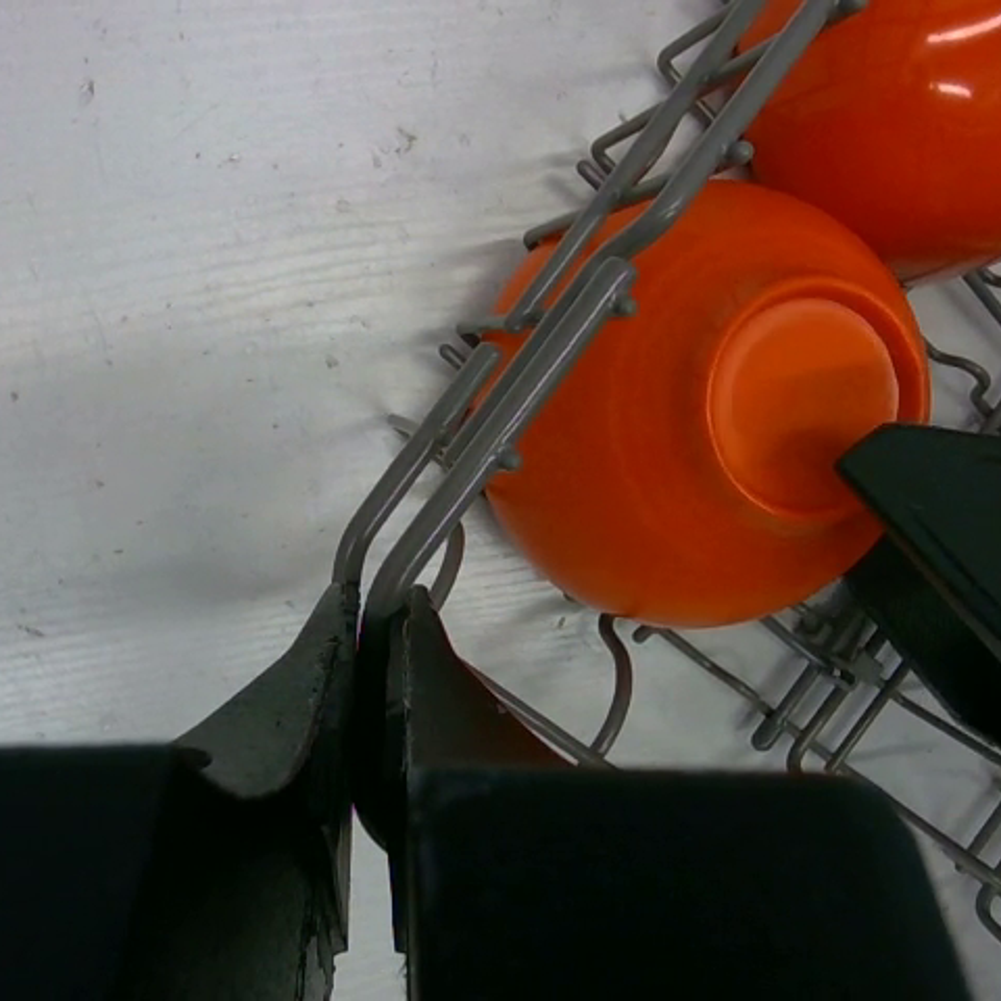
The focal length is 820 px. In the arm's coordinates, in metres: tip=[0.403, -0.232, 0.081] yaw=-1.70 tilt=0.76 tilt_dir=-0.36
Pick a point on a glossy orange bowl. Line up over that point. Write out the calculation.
Glossy orange bowl: at (678, 495)
Where the gripper would land: (375, 641)
Offset right in the image ≈ 0.063 m
Offset up in the image ≈ 0.025 m
Image right, in the arm's axes = (cos(yaw), sin(yaw)) = (cos(-1.70), sin(-1.70)) = (-0.129, -0.992)
Image up, in the arm's axes = (-sin(yaw), cos(yaw)) = (0.992, -0.129)
Move = offset right × image right + offset up × image up = 0.063 × (-0.129, -0.992) + 0.025 × (0.992, -0.129) = (0.017, -0.066) m
Target = tip + move = (0.403, -0.232) + (0.017, -0.066) = (0.420, -0.298) m
Length of the move = √(0.017² + (-0.066)²) = 0.068 m
Lined up to begin with (within 0.02 m)? 0.068 ≥ 0.02, so no
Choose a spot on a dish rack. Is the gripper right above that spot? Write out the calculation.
Dish rack: at (853, 678)
Where the gripper would land: (375, 641)
Offset right in the image ≈ 0.164 m
Offset up in the image ≈ -0.038 m
Image right, in the arm's axes = (cos(yaw), sin(yaw)) = (cos(-1.70), sin(-1.70)) = (-0.129, -0.992)
Image up, in the arm's axes = (-sin(yaw), cos(yaw)) = (0.992, -0.129)
Move = offset right × image right + offset up × image up = 0.164 × (-0.129, -0.992) + (-0.038) × (0.992, -0.129) = (-0.059, -0.158) m
Target = tip + move = (0.403, -0.232) + (-0.059, -0.158) = (0.344, -0.390) m
Length of the move = √((-0.059)² + (-0.158)²) = 0.169 m
Lined up (within 0.02 m)? 0.169 ≥ 0.02, so no
